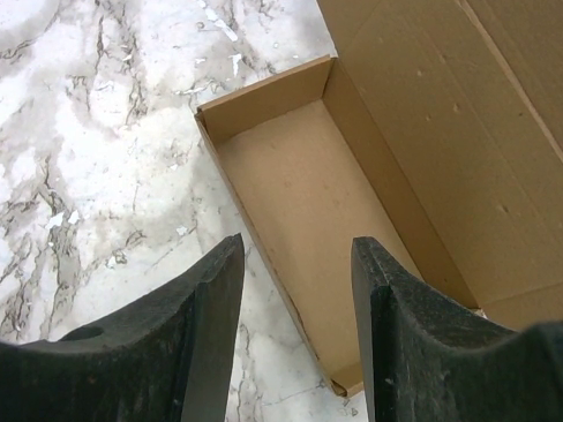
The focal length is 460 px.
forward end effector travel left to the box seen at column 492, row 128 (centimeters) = 8
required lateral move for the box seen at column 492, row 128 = right
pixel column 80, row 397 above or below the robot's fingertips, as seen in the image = below
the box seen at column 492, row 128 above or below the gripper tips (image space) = above
